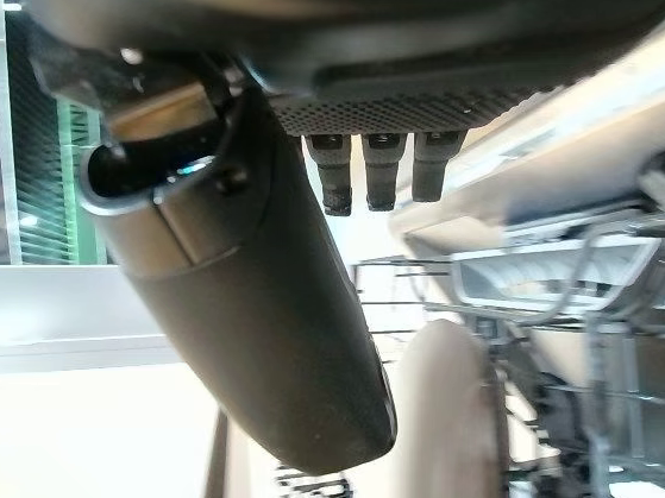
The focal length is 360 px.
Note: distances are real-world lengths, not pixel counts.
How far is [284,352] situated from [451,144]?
0.085 meters

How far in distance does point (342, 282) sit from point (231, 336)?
0.025 m

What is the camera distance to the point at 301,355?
0.073m

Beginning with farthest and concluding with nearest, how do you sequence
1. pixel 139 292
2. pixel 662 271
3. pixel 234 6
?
pixel 662 271 → pixel 139 292 → pixel 234 6

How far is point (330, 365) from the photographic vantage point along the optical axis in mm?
78

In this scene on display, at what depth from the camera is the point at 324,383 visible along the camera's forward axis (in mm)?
80

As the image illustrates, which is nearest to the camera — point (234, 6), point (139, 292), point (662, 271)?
point (234, 6)

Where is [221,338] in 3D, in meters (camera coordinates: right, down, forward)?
(-0.020, 0.017, 0.067)

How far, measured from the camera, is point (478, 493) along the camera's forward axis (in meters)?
0.249

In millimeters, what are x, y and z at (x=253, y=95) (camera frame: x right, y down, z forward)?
(-12, -23, 56)

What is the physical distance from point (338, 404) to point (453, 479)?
0.207 meters

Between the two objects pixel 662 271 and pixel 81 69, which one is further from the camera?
pixel 662 271

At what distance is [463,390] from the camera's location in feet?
0.871

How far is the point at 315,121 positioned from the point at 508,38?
1.54 inches

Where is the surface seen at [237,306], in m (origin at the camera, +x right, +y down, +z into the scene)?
(-0.016, 0.010, 0.063)

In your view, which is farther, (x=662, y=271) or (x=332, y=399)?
(x=662, y=271)

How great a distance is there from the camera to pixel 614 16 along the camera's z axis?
0.044 metres

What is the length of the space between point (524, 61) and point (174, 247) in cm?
5.7

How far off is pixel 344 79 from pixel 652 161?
249mm

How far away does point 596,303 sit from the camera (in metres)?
0.229

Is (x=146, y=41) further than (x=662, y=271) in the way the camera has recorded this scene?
No

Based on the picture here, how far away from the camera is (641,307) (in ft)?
0.734

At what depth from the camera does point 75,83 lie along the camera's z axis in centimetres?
5.0
